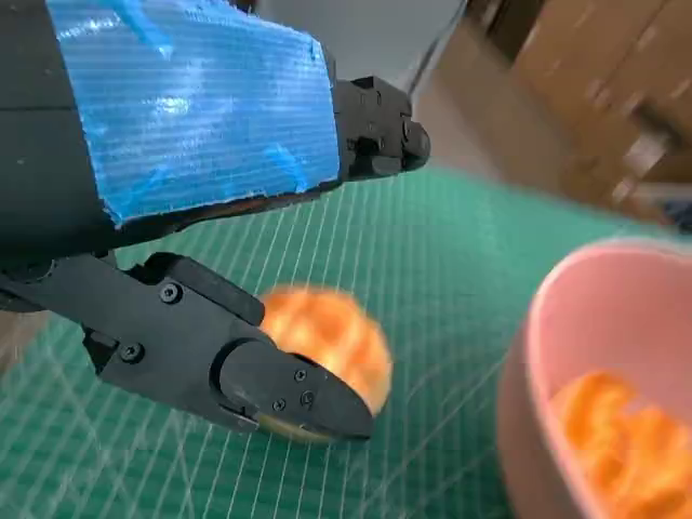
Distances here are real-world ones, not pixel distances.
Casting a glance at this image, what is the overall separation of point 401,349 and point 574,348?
0.09m

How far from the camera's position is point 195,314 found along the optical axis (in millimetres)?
84

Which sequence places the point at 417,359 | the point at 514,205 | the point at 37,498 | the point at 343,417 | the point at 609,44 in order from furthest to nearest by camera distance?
the point at 609,44 > the point at 514,205 > the point at 417,359 > the point at 37,498 > the point at 343,417

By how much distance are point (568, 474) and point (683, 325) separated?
0.15 metres

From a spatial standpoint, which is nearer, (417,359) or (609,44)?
(417,359)

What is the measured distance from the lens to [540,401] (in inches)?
5.58

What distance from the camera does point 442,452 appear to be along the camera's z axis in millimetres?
220

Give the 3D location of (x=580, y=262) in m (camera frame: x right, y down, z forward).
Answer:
(0.112, 0.000, 0.201)

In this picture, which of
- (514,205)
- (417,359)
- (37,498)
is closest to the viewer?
(37,498)

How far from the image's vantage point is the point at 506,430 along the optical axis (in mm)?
165

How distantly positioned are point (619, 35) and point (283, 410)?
6.777 feet

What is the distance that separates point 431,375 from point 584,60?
2.00 meters

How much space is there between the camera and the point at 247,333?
9.3 cm

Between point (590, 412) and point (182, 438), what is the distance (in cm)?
19.1

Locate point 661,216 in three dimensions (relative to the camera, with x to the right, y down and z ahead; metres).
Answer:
(0.977, -0.140, 1.295)

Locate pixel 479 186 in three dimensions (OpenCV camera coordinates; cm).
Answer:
(12.6, -7.1, 39.5)

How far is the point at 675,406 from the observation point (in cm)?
21.8

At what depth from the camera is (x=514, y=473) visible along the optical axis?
0.16m

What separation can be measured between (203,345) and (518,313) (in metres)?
0.26

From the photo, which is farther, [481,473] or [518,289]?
[518,289]

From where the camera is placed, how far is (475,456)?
0.22 metres

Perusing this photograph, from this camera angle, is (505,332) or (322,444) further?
(505,332)

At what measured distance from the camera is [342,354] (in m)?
0.19
